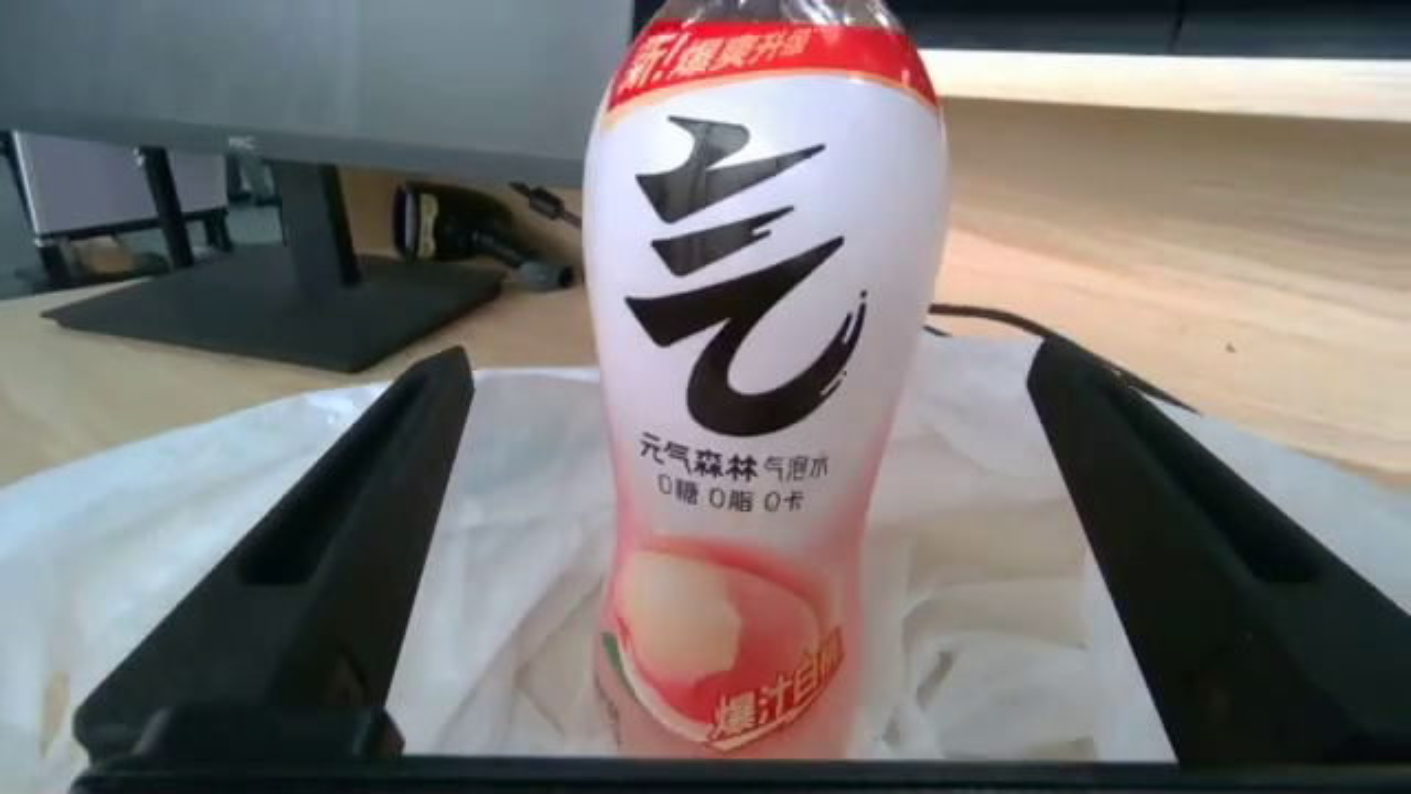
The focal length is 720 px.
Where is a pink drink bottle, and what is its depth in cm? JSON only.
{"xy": [766, 175], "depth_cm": 10.6}
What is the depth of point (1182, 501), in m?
0.09
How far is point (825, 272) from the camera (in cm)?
11.3
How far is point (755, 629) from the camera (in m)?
0.14
